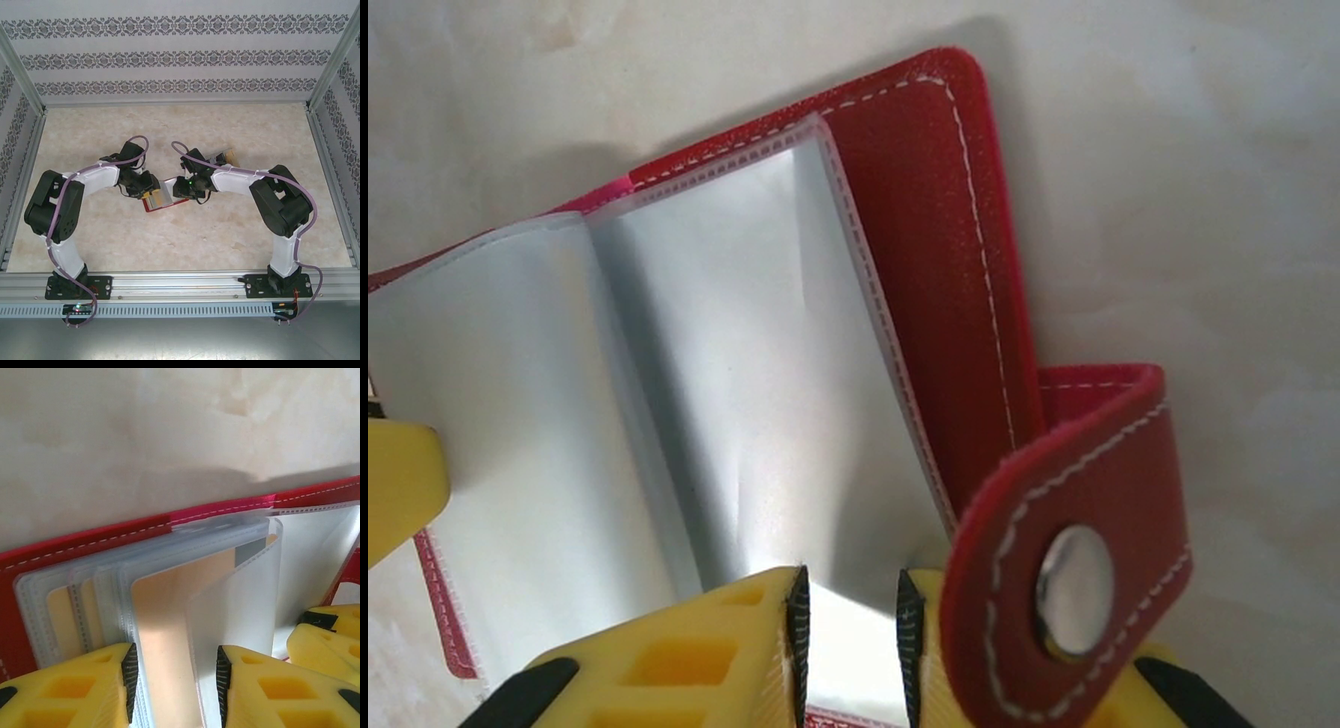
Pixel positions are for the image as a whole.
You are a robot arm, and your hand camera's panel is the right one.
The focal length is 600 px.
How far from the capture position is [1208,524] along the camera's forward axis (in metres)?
0.074

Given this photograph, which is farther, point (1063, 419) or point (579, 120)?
point (579, 120)

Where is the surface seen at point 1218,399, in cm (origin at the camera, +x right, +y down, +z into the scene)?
(4.3, 0.3, 7.0)

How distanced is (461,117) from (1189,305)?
0.140m

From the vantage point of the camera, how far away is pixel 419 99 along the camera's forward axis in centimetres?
12.9

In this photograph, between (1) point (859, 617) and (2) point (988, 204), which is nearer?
(2) point (988, 204)

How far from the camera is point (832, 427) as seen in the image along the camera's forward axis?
9.0 centimetres

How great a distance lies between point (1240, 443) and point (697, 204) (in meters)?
0.081

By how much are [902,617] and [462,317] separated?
8.5 cm

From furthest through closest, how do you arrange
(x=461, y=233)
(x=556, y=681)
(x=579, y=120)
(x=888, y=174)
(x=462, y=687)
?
(x=462, y=687) > (x=461, y=233) > (x=579, y=120) > (x=888, y=174) > (x=556, y=681)

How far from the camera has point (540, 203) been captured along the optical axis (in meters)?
0.118

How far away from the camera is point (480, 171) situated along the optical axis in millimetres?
124

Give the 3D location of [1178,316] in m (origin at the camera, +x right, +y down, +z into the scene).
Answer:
(0.038, -0.006, 0.071)

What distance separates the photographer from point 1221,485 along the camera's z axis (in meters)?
0.072

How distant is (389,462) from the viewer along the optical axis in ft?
0.311

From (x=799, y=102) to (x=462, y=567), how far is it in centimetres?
11.6

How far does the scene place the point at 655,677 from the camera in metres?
0.068
